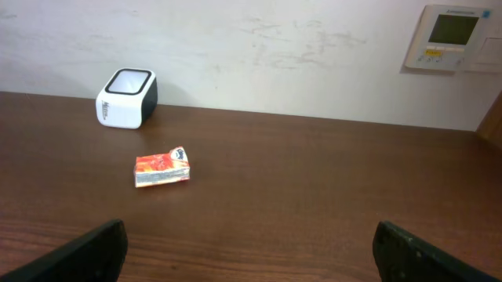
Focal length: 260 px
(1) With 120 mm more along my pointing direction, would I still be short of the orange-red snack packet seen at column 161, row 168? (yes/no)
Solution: Yes.
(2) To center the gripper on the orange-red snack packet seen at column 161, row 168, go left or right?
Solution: left
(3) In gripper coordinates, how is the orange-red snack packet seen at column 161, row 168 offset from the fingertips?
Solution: Left by 124 mm, down by 112 mm and forward by 233 mm.
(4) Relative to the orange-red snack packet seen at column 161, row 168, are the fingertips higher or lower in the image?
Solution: Lower.
